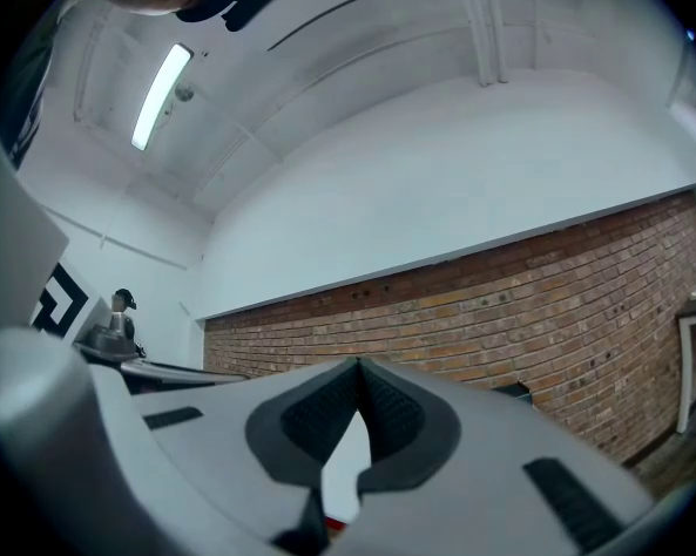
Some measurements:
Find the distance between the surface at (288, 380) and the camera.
approx. 74mm
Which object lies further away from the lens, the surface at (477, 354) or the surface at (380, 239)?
the surface at (380, 239)
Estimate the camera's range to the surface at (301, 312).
approx. 1210mm
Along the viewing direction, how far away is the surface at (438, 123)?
approx. 888mm
